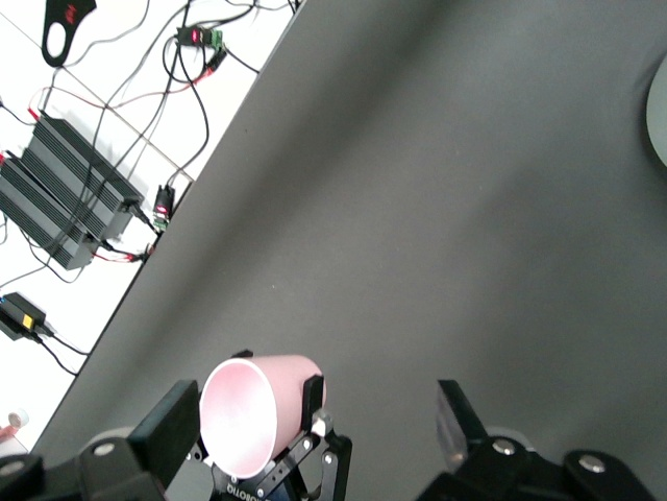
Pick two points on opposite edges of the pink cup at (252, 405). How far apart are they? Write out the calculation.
Real size ≈ 9.0 cm
Opposite edges: (227, 474), (271, 357)
Size in pixels = sqrt((271 - 227)^2 + (474 - 357)^2) = 125 px
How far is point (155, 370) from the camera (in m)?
0.895
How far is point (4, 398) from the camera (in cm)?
106.8
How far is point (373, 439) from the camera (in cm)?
77.4
